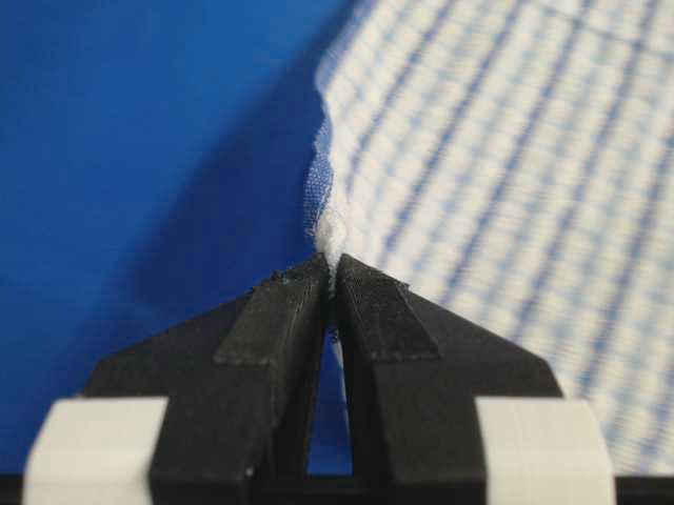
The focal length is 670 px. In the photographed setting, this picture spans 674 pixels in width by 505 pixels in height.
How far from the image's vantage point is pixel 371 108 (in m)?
0.260

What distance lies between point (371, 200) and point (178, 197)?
0.070m

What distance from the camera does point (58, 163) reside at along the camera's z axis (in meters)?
0.243

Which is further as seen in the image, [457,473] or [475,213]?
[475,213]

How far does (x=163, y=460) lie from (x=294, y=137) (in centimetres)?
19.6

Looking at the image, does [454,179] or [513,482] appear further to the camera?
[454,179]

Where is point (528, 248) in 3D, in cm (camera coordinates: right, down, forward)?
(7.3, -0.2, 23.9)

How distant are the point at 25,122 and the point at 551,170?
0.650ft

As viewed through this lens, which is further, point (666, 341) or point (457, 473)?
point (666, 341)

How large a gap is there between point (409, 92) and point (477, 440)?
208 mm

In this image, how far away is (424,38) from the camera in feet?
0.898

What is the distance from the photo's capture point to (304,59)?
10.55 inches

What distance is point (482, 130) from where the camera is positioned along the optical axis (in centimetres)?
25.7

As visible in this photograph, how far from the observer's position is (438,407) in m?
0.085

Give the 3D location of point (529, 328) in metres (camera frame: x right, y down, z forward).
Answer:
(0.070, 0.026, 0.227)

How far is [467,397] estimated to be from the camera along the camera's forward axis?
0.285ft

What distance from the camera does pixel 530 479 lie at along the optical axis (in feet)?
0.225

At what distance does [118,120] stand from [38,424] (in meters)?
0.113

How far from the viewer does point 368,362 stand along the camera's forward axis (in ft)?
0.323

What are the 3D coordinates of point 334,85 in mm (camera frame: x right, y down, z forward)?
(4, -66, 262)

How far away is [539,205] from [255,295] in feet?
0.505
